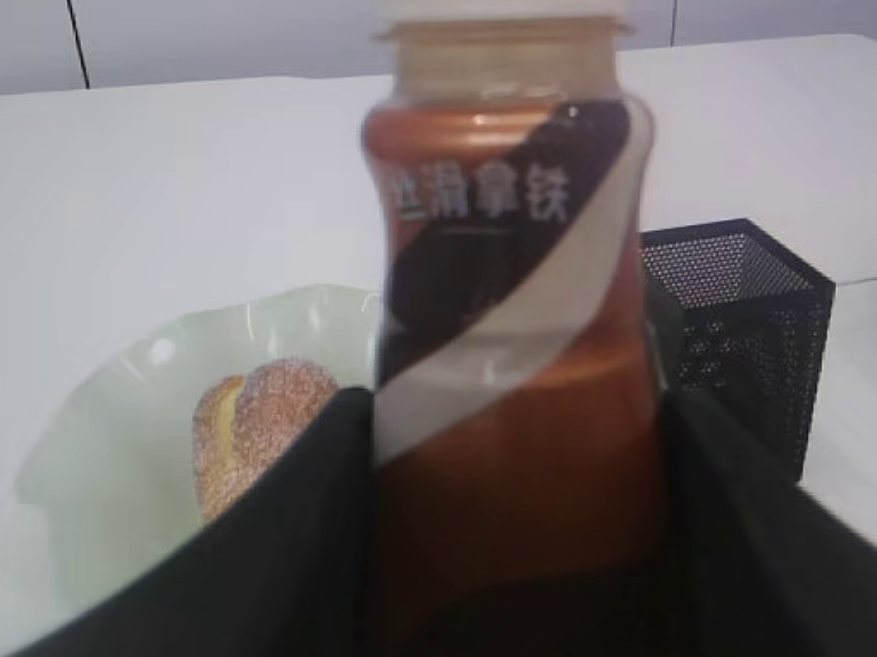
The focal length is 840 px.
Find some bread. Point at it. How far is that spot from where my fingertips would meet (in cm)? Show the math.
Where the fingertips would meet: pixel (523, 450), depth ≈ 12.0 cm
Bread: pixel (251, 415), depth ≈ 36.4 cm
Forward = object depth − fingertip depth = 36.4 − 12.0 = 24.4 cm
Right of the fingertips ≈ -11.2 cm
Down from the fingertips ≈ 4.9 cm
Distance = √(forward² + right² + down²) = √(24.4² + (-11.2)² + 4.9²) = 27.3 cm
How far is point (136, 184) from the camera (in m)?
0.73
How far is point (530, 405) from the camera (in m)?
0.09
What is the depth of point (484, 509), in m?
0.09
